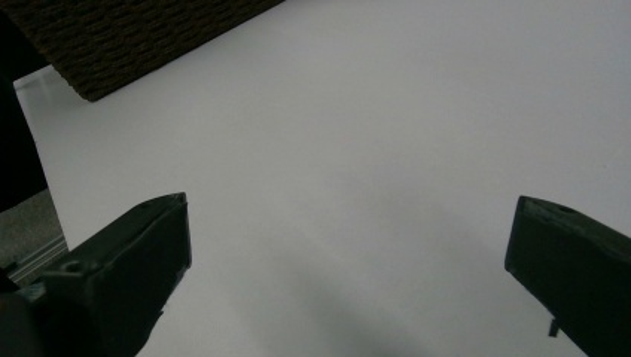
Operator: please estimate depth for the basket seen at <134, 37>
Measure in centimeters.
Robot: 35.1 centimeters
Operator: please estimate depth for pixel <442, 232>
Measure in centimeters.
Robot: 17.2 centimeters
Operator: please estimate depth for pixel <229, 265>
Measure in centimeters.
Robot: 18.9 centimeters
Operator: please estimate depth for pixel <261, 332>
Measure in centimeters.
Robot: 16.0 centimeters
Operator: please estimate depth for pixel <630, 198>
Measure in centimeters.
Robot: 16.1 centimeters
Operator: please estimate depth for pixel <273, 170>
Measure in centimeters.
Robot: 23.3 centimeters
